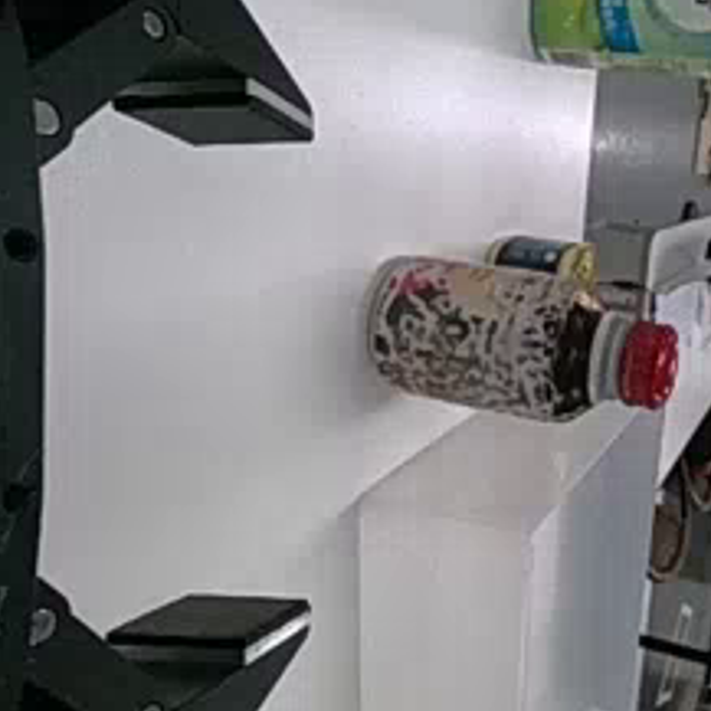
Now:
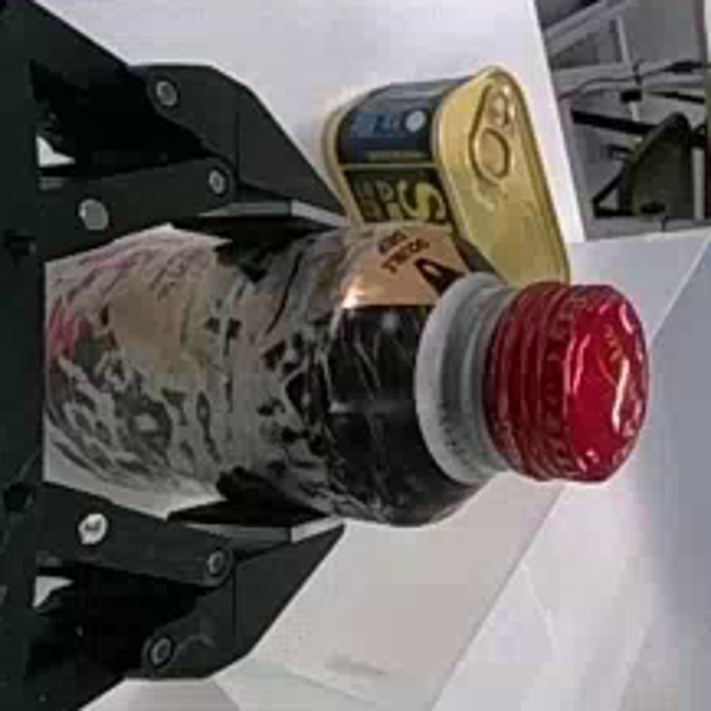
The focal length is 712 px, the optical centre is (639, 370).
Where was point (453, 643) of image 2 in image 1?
[543, 507]
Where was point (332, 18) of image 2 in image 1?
[509, 194]
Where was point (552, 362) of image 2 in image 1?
[654, 354]
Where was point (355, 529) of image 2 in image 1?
[466, 462]
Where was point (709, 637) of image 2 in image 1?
out of view
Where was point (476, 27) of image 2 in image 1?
[558, 219]
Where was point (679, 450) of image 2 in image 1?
[602, 536]
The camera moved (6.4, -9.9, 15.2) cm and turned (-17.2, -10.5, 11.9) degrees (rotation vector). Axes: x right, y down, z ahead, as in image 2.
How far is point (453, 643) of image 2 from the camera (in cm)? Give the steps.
Same point in image 1: (543, 507)
Lens distortion: small
Without the rotation = (543, 507) rotated by (17.2, 10.5, -11.9) degrees = (682, 295)
Disparity in y = 295 - 643 = -348 px
Pixels from centre = 295 - 370 = -75 px
Depth = (focal length * move down - pixels from centre * move ahead) / disparity = (712 * (-9.9) - (-75) * 15.2) / (-348) = (-7048.8 - (-1140)) / (-348) = -5908.8 / (-348) = 17.0 cm
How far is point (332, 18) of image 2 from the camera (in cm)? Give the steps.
Same point in image 1: (509, 194)
Lens distortion: small
Without the rotation = (509, 194) rotated by (17.2, 10.5, -11.9) degrees = (573, -29)
Disparity in x = 573 - 332 = 241 px
Pixels from centre = 573 - 639 = -66 px
Depth = (focal length * move right - pixels from centre * move ahead) / disparity = (712 * 6.4 - (-66) * 15.2) / 241 = (4556.8 - (-1003.2)) / 241 = 5560 / 241 = 23.1 cm
